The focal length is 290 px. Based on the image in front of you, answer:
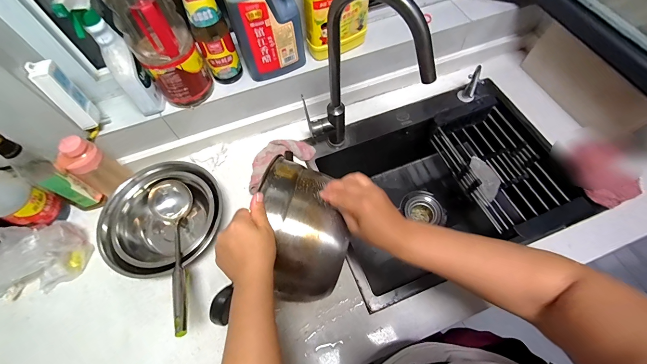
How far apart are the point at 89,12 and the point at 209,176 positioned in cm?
33.9

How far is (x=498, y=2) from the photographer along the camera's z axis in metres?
0.748

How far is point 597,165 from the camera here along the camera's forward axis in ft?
2.347

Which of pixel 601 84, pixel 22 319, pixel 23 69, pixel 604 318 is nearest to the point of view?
pixel 604 318

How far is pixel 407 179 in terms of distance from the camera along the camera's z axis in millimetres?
931

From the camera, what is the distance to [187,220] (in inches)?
26.49

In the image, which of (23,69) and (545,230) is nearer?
(23,69)

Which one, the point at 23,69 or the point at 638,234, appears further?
the point at 638,234

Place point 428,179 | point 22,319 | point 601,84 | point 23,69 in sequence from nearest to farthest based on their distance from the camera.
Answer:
point 23,69 < point 22,319 < point 601,84 < point 428,179

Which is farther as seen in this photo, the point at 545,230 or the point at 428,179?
the point at 428,179

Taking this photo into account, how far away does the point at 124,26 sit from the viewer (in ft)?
1.619

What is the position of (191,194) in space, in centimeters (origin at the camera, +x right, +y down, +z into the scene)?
(-30.0, 2.9, 66.7)

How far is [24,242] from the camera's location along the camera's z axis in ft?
1.731

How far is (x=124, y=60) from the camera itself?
54.6 centimetres

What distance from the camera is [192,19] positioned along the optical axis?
54.1 cm

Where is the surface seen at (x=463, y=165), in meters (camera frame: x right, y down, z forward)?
(0.360, -0.041, 0.750)

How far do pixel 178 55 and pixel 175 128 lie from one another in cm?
19.7

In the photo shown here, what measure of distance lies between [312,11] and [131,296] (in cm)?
68.6

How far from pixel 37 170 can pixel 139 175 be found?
0.198 metres

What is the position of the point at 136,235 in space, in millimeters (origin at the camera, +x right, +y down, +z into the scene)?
(-399, 114, 626)

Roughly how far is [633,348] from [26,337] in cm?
87.5

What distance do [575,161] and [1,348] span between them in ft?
4.342

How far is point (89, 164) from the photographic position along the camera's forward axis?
57.0cm
